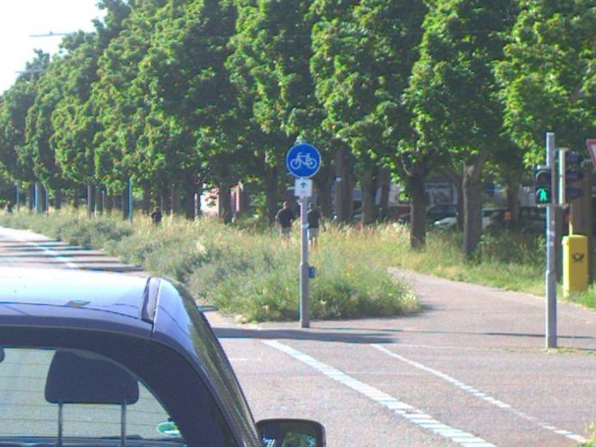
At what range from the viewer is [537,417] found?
2892 cm

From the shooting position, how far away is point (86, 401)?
7.43 metres

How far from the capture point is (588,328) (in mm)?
49525

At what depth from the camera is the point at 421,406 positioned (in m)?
30.6

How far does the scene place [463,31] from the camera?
66.9m

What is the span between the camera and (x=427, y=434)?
86.2 feet

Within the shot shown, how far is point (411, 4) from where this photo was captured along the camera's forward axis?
75.7 m

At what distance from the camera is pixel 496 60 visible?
6588 cm

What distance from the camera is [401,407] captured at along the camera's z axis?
30359 mm
